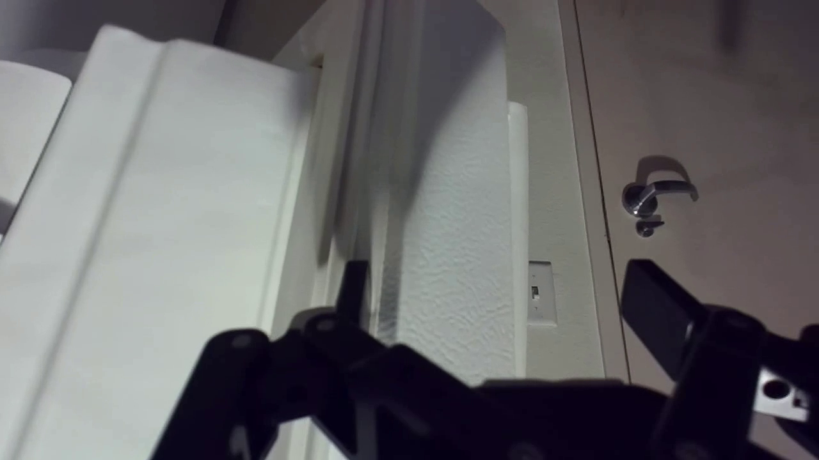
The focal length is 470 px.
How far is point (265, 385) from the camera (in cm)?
10.7
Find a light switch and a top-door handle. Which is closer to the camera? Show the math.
Light switch: pixel (541, 317), depth ≈ 84.0 cm
Top-door handle: pixel (638, 193), depth ≈ 97.2 cm
Compare the depths: 84.0 < 97.2
Answer: light switch
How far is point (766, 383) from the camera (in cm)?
11.4
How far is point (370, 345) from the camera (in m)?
0.106
